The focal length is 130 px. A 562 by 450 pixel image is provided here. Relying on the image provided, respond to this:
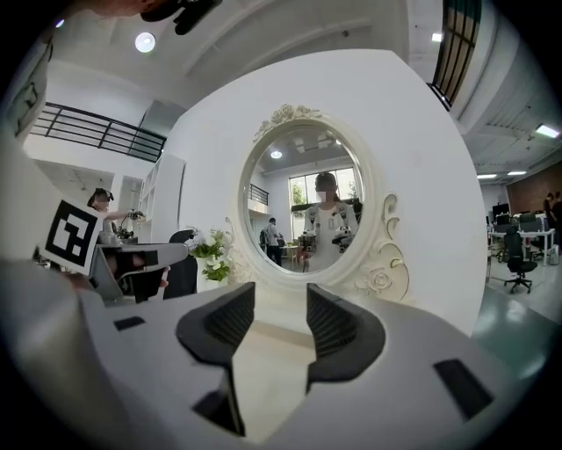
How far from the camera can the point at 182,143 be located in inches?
51.93

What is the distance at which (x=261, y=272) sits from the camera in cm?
45.3

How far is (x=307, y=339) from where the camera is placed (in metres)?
0.309

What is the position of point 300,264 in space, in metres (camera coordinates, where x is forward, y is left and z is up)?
(0.426, -0.063, -0.142)

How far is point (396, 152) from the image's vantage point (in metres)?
0.297

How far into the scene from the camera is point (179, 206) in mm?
1096

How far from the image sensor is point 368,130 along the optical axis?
0.334m

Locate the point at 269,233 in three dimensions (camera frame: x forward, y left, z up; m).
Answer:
(0.497, 0.048, -0.045)

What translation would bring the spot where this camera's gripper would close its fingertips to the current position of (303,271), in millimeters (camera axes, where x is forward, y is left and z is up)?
(310, -78, -111)

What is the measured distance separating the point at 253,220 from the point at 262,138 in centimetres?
35.1

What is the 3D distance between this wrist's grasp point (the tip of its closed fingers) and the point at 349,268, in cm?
30.1

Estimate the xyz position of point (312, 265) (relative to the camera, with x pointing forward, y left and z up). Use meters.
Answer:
(0.407, -0.097, -0.143)

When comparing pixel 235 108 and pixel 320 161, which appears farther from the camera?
pixel 235 108

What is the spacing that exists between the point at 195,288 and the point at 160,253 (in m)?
0.694

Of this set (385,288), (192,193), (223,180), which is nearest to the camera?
(385,288)

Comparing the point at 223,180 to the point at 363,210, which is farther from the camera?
the point at 223,180

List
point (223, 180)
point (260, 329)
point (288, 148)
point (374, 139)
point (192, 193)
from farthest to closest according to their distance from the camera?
point (192, 193) > point (223, 180) > point (288, 148) > point (260, 329) > point (374, 139)

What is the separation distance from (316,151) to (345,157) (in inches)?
4.25

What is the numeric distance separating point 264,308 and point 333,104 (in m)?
0.807

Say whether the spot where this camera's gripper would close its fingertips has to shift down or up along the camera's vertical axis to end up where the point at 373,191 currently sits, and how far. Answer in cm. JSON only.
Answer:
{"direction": "up", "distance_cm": 13.4}

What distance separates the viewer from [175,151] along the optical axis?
1451 mm

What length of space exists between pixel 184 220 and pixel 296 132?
1080mm

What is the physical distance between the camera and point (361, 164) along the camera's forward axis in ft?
1.083

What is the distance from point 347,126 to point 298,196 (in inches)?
11.61

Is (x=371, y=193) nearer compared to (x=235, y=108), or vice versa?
(x=371, y=193)

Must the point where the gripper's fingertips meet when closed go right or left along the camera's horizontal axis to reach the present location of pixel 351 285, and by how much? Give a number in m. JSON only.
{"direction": "right", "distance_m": 0.204}

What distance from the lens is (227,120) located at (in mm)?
728
